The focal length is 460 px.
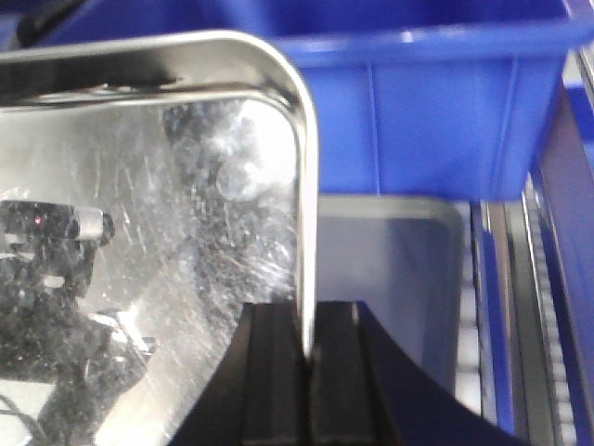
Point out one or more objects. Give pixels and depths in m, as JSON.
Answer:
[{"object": "trays", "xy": [436, 111], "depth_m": 0.347}]

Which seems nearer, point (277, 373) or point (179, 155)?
point (277, 373)

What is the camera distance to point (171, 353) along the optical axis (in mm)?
151

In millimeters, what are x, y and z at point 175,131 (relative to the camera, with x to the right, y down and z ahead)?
(-38, -24, 147)

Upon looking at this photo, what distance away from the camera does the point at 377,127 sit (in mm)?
367

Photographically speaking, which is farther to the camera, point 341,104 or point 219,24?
point 219,24

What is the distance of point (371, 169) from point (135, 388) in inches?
11.48

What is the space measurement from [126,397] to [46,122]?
0.322ft

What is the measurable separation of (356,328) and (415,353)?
0.837 ft

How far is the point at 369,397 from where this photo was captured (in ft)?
0.27

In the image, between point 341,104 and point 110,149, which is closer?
point 110,149

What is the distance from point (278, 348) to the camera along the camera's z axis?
9.4 cm

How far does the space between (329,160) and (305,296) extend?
0.977 ft

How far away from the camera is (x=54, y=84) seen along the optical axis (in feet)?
0.53

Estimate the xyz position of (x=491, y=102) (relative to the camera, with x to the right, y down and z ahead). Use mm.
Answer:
(141, -76, 333)

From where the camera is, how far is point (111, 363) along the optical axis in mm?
154

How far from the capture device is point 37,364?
16.1cm

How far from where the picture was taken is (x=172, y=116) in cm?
14.7
